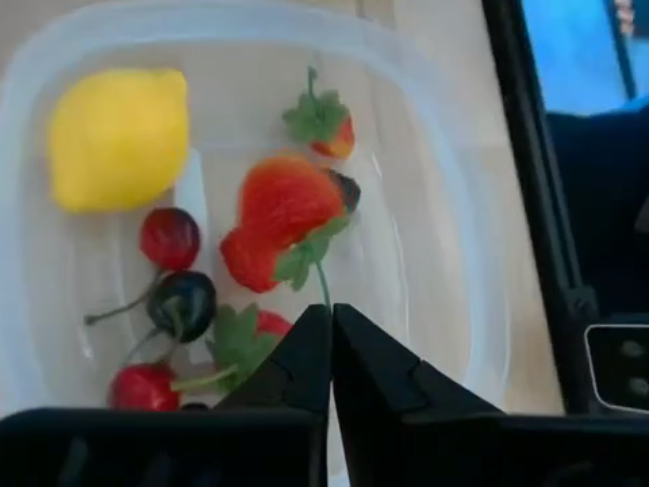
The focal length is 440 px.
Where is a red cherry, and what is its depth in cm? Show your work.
Pixel: (171, 230)
Endpoints: (139, 239), (199, 239)
Size in the image = 199 − 139 = 60 px
Real size ≈ 2.0 cm
Depth = focal length × real size ÷ size in the image = 440 × 2.0 ÷ 60 = 14.7 cm
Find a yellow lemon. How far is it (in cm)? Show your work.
Pixel: (116, 149)
Endpoints: (118, 69), (118, 209)
Size in the image = 209 − 69 = 140 px
Real size ≈ 4.4 cm
Depth = focal length × real size ÷ size in the image = 440 × 4.4 ÷ 140 = 13.8 cm
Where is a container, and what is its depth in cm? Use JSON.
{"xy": [60, 265], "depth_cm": 16.4}
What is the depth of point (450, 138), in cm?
24.1
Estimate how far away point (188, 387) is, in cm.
14.7
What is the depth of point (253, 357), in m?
0.15
